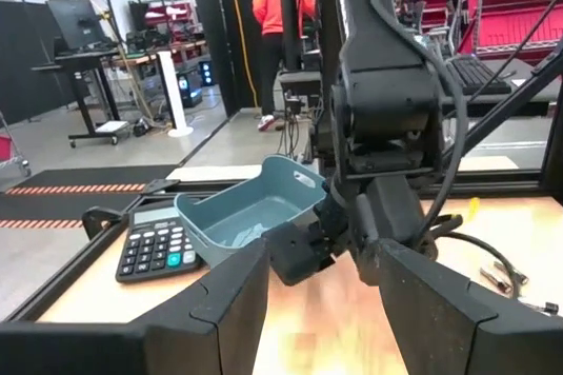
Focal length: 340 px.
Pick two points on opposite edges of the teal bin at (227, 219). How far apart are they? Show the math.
Actual size ≈ 20.3 cm
Edges: (188, 234), (322, 177)
Apparent size = √((322 - 188)² + (234 - 177)²) = 146 px
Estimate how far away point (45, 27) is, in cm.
460.3
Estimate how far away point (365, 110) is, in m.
0.231
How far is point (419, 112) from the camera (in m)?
0.234
